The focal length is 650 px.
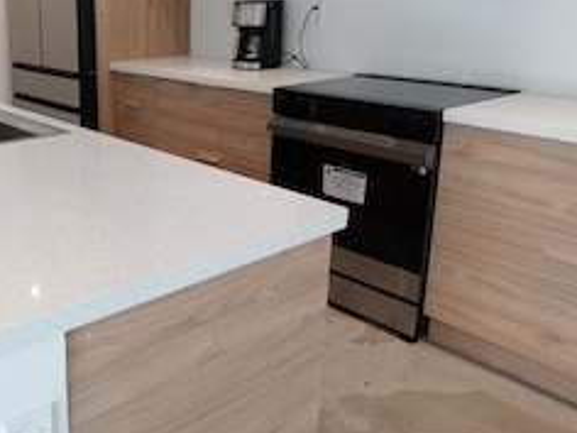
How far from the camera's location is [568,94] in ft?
8.77

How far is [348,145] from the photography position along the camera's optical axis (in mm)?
2605

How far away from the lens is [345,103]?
8.47 feet

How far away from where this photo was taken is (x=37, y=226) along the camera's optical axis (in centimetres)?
113

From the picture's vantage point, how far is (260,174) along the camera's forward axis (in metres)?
3.01

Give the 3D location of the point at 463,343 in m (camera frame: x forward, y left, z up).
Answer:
(2.66, -0.61, -0.46)

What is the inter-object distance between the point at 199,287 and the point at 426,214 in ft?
5.11

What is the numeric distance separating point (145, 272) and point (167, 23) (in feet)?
10.3

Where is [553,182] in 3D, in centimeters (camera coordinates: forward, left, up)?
(223, -79, 12)

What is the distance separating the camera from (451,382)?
250cm

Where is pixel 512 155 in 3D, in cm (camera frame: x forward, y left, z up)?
(229, -69, 21)

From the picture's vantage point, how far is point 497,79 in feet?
9.28

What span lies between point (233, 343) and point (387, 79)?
2.08 m

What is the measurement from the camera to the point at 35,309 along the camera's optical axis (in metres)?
0.83

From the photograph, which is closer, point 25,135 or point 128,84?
point 25,135

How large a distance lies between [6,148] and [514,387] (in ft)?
6.24

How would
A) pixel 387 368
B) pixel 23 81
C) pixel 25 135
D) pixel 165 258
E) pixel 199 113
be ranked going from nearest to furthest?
pixel 165 258
pixel 25 135
pixel 387 368
pixel 199 113
pixel 23 81

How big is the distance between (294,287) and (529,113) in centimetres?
135

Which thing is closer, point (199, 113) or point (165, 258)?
point (165, 258)

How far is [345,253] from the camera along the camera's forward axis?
9.22 feet

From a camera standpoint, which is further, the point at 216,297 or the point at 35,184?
the point at 35,184

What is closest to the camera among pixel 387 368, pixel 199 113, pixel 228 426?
pixel 228 426

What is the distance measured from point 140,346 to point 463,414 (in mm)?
1572
